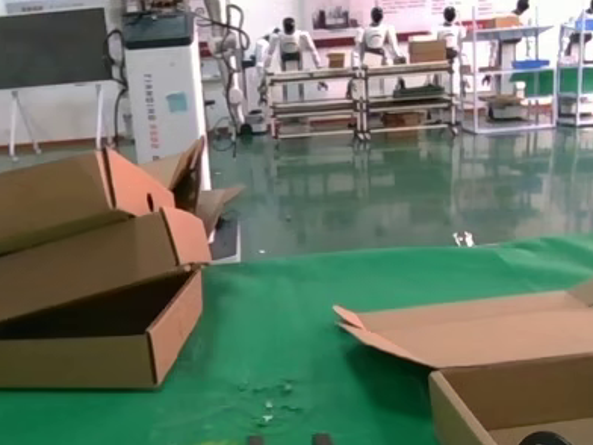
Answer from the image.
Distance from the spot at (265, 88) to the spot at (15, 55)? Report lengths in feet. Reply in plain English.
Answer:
The estimated distance from the spot at (265, 88) to the spot at (15, 55) is 8.9 ft.
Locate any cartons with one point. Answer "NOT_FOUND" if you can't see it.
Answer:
(46, 273)
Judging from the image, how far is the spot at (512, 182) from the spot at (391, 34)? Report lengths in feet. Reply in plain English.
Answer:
The direct distance between the spot at (512, 182) and the spot at (391, 34) works out to 8.3 ft.
